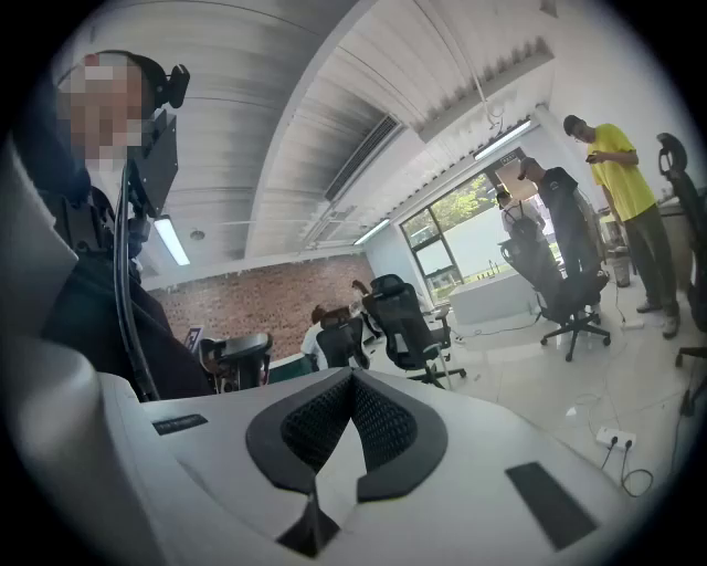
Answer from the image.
The scene depth at the spot at pixel (479, 170) is 3.92 m.
The distance of the spot at pixel (298, 165) from the spot at pixel (347, 278) is about 4.71 m.
Measured from the camera, the spot at pixel (408, 216) sits behind the spot at pixel (200, 249) by 2.59 m.
The photo places the spot at pixel (215, 262) at a depth of 4.17 m.
From the lens, the spot at pixel (347, 278) is about 6.78 m away.
